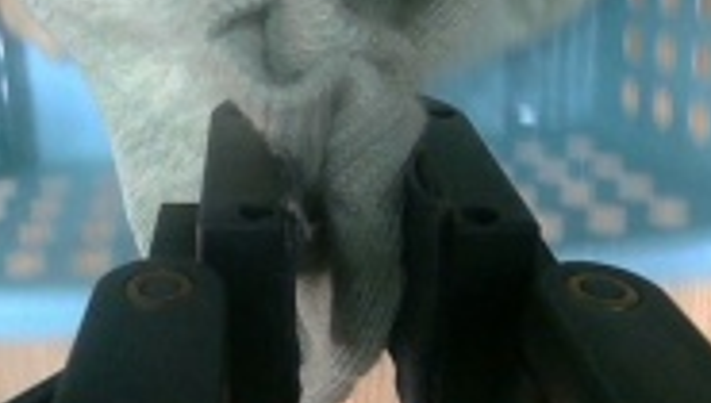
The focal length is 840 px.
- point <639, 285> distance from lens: 8 cm
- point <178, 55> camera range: 10 cm
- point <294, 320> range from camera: 8 cm
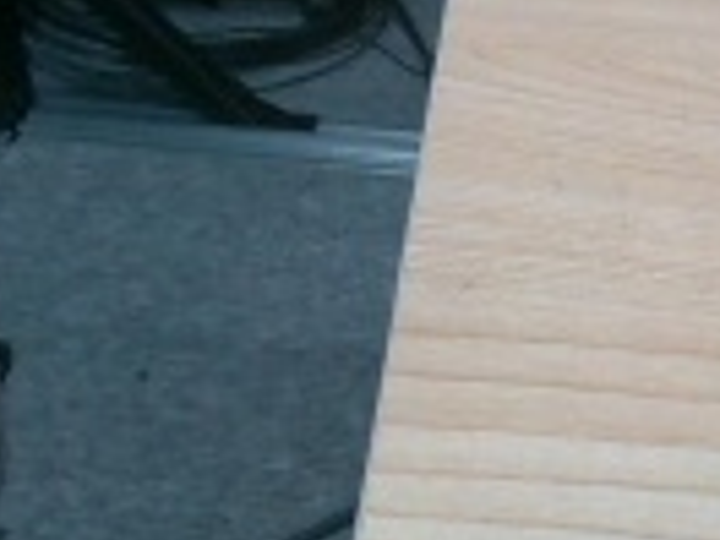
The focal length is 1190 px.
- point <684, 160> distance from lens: 30 cm
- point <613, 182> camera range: 29 cm
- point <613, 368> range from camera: 25 cm
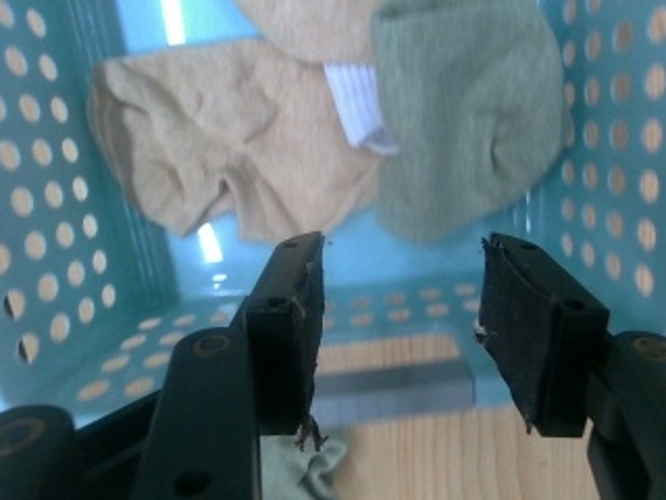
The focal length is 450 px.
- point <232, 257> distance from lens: 21 cm
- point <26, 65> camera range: 16 cm
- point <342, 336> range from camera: 17 cm
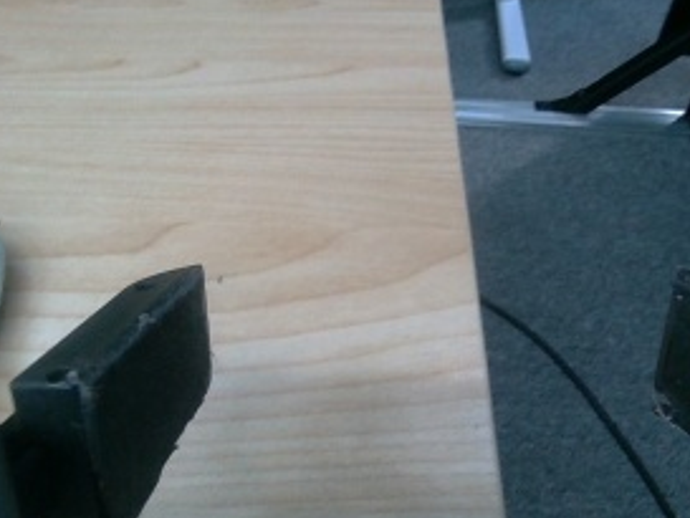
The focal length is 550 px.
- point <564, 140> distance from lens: 116 cm
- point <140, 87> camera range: 23 cm
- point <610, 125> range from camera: 116 cm
